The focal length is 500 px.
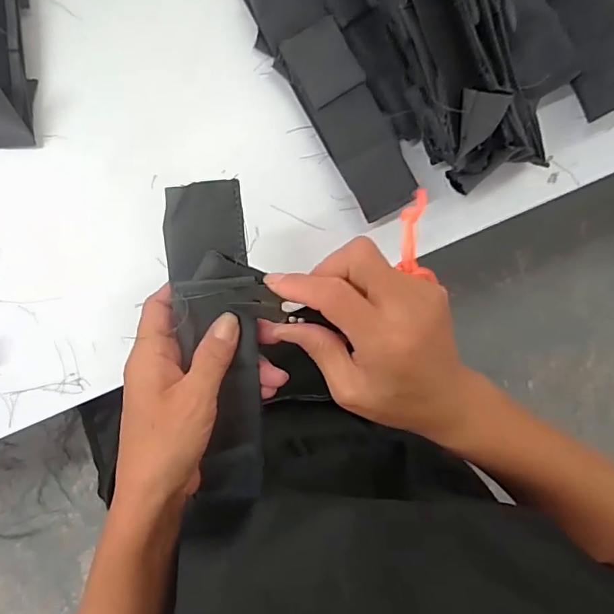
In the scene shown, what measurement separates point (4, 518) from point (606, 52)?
1.428 meters

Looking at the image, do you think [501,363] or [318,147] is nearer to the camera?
[318,147]

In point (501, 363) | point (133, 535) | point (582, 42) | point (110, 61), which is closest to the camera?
point (133, 535)

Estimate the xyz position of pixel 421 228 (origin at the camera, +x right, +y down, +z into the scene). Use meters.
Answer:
(0.093, -0.065, 0.460)

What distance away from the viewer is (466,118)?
1.261 ft

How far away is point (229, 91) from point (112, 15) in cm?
10.7

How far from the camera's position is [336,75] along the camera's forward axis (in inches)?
15.73

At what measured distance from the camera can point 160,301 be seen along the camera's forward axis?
275 millimetres

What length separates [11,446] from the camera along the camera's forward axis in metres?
1.165

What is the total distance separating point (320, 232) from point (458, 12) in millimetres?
176

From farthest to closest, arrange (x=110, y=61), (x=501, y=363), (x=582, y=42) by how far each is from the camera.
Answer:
(x=501, y=363)
(x=582, y=42)
(x=110, y=61)

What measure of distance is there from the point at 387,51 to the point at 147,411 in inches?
12.84

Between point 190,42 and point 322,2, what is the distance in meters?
0.103

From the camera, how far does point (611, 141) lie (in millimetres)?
487

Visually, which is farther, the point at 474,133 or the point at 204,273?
the point at 474,133

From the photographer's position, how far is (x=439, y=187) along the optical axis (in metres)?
0.438

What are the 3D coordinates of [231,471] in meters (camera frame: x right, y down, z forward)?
(-0.047, 0.101, 0.296)

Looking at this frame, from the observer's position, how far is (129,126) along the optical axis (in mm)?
392

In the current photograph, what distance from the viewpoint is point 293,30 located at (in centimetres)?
39.5

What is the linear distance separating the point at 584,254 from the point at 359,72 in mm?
1118

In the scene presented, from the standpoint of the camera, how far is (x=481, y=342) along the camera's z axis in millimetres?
1336

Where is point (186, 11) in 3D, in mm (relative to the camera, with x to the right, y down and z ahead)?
(-97, -230, 397)

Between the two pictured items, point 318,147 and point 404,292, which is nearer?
point 404,292
